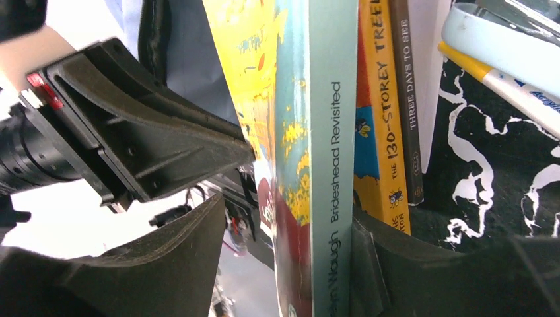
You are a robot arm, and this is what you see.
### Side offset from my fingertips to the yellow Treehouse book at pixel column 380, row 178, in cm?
5.1 right

